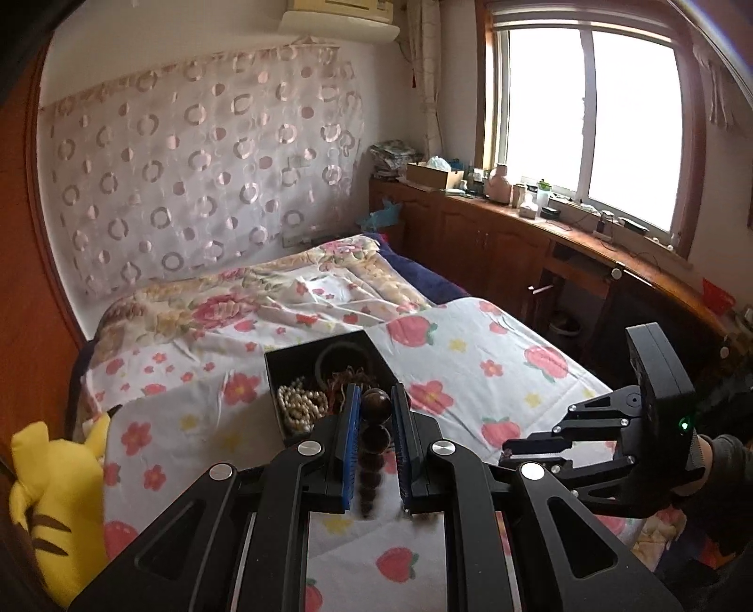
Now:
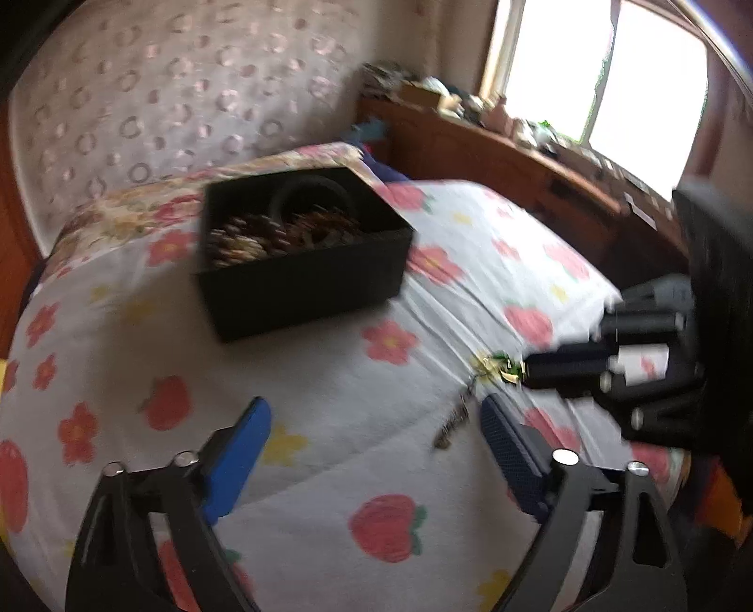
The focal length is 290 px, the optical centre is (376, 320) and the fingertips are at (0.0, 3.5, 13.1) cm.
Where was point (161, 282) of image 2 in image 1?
[241, 420]
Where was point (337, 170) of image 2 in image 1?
[357, 332]
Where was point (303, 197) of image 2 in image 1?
[335, 354]
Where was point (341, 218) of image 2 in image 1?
[364, 375]
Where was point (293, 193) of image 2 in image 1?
[328, 353]
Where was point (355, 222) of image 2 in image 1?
[373, 378]
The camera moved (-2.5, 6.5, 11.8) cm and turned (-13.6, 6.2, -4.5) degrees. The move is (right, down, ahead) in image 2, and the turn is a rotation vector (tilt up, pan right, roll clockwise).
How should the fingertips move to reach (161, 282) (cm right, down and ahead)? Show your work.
Match in image 1: (241, 420)
Lens distortion: too large to triangulate
Estimated depth ≈ 18.7 cm
Right of the camera ≈ -17.5 cm
Down from the camera ≈ -3.1 cm
Offset = (right, down, depth) − fingertips = (-17.5, -3.1, 18.7) − (0.0, 3.5, 13.1) = (-17.5, -6.6, 5.6) cm
Between the fingers? no
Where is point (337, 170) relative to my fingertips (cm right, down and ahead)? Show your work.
Match in image 1: (357, 332)
Lens distortion: too large to triangulate
Estimated depth ≈ 23.5 cm
Right of the camera ≈ -3.5 cm
Down from the camera ≈ -13.6 cm
Offset = (right, down, depth) − fingertips = (-3.5, -13.6, 23.5) − (0.0, 3.5, 13.1) = (-3.5, -17.1, 10.4) cm
Between the fingers? no
